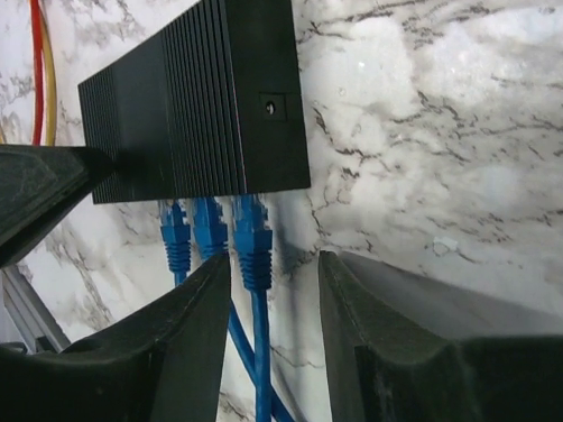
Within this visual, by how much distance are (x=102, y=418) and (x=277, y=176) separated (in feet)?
0.327

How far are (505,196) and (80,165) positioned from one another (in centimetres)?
15.3

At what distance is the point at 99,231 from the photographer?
319mm

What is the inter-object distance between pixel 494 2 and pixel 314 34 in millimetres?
59

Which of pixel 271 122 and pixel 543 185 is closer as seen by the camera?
pixel 543 185

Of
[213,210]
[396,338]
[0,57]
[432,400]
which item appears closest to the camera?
[432,400]

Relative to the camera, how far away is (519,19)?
9.8cm

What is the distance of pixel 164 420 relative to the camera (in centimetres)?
6.8

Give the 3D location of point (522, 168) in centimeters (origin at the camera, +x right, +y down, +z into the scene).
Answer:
(5.7, -1.0, 10.2)

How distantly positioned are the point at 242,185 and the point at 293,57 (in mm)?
48

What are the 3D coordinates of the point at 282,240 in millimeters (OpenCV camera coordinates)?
(0, 11, 170)

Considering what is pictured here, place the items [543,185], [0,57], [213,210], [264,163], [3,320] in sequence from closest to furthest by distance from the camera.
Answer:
[543,185] < [264,163] < [213,210] < [0,57] < [3,320]

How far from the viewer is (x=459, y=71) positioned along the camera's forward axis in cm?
11.0

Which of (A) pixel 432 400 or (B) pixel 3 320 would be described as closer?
(A) pixel 432 400

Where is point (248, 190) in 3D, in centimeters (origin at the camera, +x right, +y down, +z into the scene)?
(-1.0, -0.6, 13.7)

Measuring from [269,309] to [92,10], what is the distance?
224 millimetres

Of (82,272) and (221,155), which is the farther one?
(82,272)

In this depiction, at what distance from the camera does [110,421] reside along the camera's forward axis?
0.055m

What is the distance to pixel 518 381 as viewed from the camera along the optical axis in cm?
3.2

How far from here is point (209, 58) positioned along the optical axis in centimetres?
14.3

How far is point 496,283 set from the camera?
0.110m

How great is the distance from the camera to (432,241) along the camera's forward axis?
12.2cm

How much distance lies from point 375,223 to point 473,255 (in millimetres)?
32
